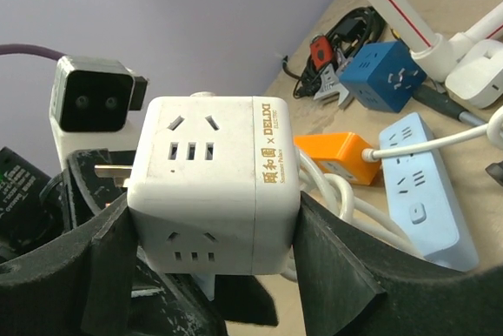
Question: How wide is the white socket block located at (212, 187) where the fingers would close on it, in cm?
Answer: 5.6 cm.

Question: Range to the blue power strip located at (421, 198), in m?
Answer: 0.291 m.

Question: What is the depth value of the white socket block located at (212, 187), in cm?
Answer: 12.2 cm.

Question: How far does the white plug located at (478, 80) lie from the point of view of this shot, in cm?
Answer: 32.8 cm.

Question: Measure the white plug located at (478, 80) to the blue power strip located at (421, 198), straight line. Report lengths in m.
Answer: 0.126 m.

